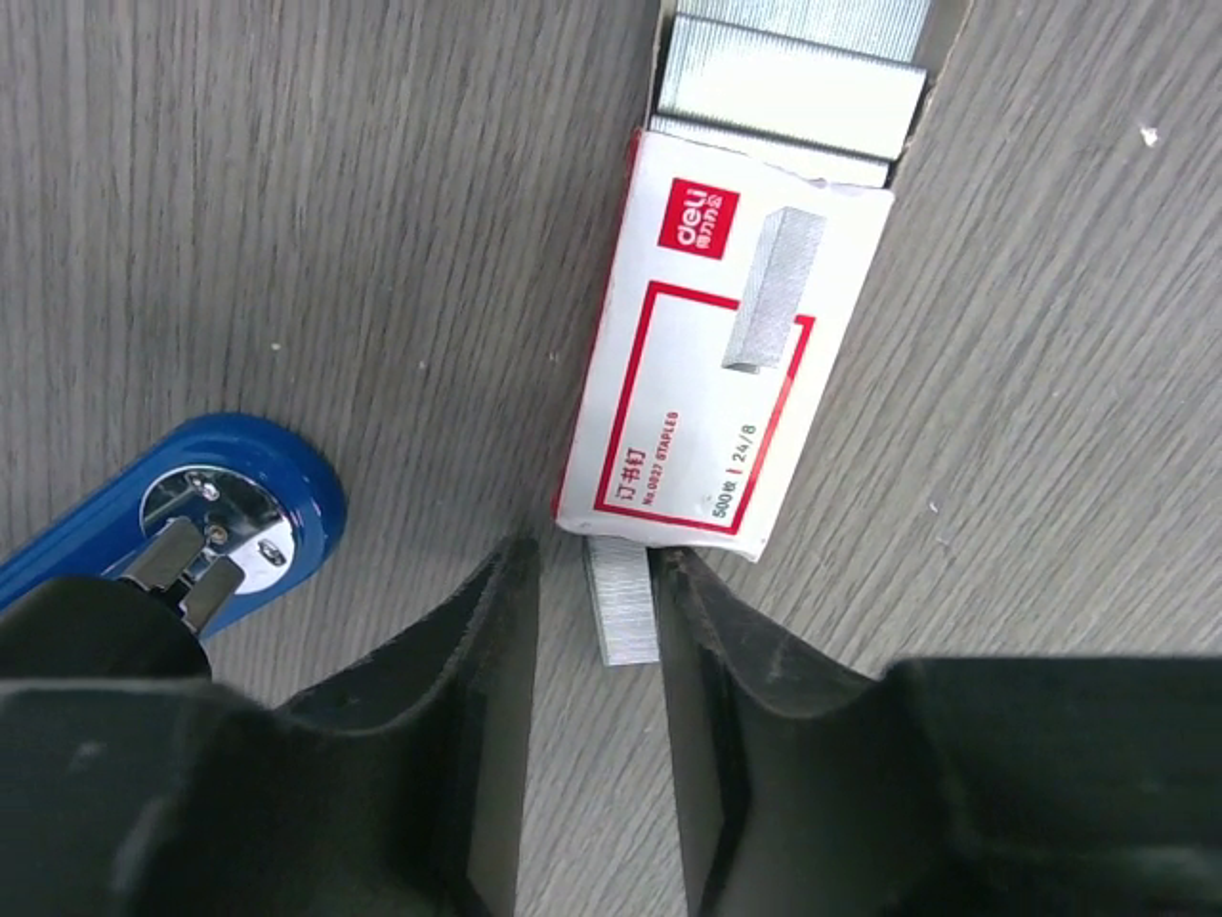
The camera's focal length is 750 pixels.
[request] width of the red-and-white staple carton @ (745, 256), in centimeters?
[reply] 3.8 centimeters
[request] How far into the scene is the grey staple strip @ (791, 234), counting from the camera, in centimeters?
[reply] 11.0 centimeters
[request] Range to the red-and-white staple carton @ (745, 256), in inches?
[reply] 4.4 inches
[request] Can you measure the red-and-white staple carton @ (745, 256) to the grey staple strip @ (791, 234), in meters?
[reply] 0.007 meters
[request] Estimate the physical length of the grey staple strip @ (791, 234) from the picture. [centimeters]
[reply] 2.5 centimeters
